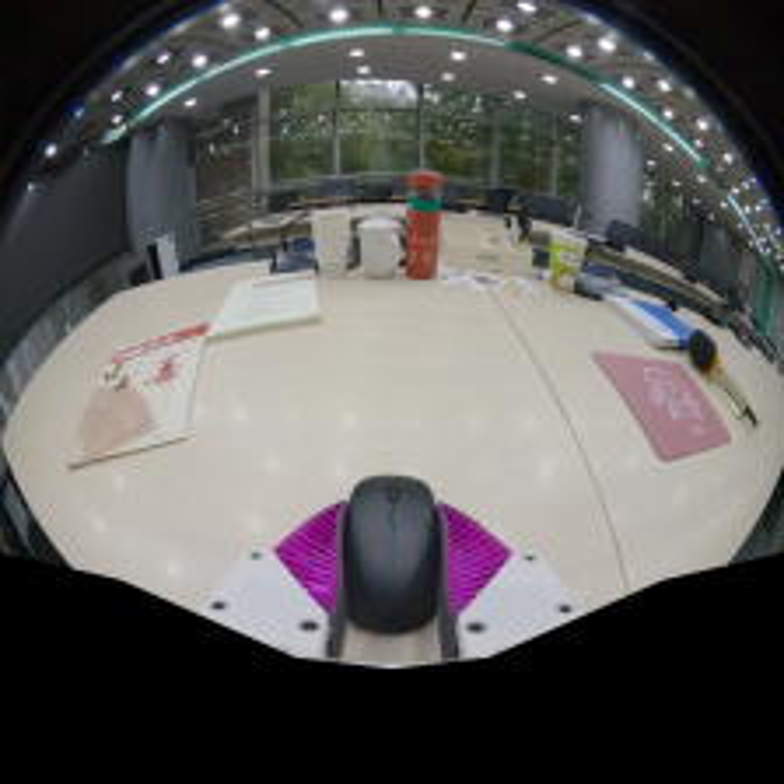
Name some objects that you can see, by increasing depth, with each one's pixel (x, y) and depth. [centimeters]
1. red bottle: [421, 187]; 47.5 cm
2. white ceramic mug: [379, 236]; 52.3 cm

